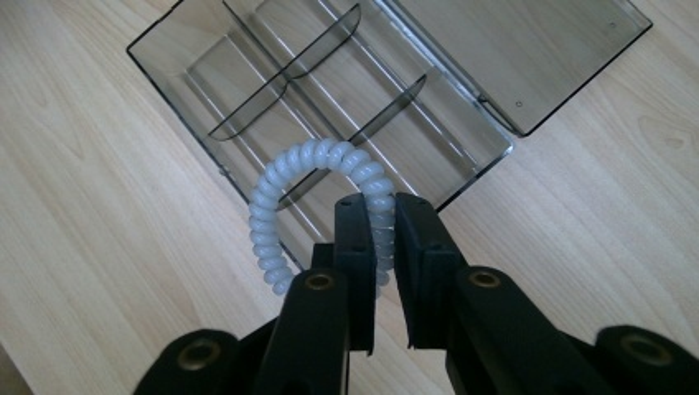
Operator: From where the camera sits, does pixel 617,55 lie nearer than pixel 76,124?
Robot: Yep
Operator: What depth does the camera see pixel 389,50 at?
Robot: 0.232 m
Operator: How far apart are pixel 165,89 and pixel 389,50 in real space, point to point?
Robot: 0.154 m
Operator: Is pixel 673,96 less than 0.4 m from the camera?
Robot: Yep
